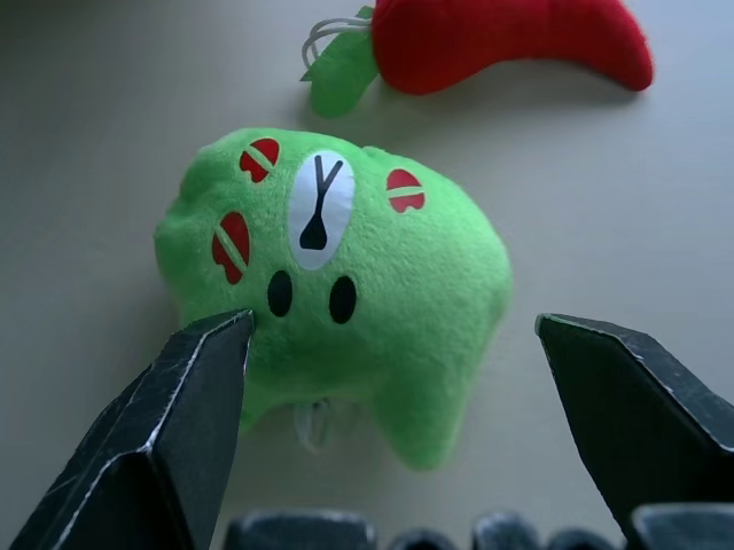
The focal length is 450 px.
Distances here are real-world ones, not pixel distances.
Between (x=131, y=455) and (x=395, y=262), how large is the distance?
0.07 metres

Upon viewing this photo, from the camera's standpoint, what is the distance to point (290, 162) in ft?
0.40

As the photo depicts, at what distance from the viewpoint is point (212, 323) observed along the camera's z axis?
89mm

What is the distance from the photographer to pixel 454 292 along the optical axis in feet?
0.36

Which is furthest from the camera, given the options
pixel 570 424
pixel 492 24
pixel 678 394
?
pixel 492 24

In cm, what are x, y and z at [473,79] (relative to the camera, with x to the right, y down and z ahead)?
(4.5, -7.9, 18.2)

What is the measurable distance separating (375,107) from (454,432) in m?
0.12

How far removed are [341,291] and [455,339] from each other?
0.03 m

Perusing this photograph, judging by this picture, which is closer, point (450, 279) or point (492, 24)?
point (450, 279)

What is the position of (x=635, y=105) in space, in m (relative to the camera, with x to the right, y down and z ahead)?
(0.108, -0.067, 0.177)

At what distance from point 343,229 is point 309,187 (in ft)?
0.05

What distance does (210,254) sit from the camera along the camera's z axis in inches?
4.50

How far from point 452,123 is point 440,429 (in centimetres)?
11.7

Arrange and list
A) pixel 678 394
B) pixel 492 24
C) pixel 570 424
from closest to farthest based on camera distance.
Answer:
pixel 678 394
pixel 570 424
pixel 492 24

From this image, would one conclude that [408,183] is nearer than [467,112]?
Yes

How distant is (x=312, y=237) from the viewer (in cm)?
11.3

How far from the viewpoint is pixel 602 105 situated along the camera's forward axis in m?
0.18

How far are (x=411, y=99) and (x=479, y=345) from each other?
0.360ft

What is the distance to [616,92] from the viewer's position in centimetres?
18.0

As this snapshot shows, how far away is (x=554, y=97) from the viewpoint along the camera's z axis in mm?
179

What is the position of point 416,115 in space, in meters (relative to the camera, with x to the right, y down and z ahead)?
(0.022, -0.062, 0.177)

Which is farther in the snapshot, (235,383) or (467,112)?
(467,112)

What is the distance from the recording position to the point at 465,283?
11.2 centimetres
